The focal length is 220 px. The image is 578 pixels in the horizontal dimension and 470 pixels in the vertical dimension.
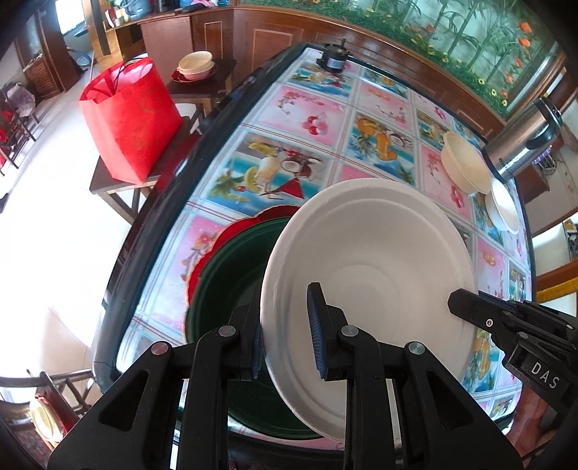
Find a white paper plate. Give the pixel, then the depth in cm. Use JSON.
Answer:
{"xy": [365, 260], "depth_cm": 15.8}

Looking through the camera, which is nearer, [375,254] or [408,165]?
[375,254]

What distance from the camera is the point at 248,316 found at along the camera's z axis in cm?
9.1

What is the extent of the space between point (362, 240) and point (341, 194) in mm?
44

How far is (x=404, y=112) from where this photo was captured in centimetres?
38.7

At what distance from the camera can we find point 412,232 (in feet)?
0.469

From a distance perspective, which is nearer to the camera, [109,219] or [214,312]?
[214,312]

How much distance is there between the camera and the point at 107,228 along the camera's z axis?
836 mm

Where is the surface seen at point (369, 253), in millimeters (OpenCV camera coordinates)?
(61, 12, 156)

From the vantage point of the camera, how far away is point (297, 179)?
27.6cm

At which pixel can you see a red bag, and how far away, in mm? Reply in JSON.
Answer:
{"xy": [130, 116], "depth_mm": 347}

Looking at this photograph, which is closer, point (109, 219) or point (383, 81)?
point (383, 81)

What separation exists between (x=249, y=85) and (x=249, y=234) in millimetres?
323

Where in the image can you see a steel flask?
[524, 141]

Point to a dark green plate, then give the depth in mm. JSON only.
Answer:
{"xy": [231, 275], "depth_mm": 159}

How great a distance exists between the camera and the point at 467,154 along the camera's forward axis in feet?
1.126

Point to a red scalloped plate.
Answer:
[223, 239]

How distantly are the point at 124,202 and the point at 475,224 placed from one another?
105.0 centimetres

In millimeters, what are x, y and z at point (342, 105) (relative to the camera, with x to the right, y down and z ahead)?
(103, -241, 351)

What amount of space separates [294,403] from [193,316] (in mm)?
87

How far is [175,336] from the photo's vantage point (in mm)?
191

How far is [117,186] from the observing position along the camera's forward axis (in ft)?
1.727
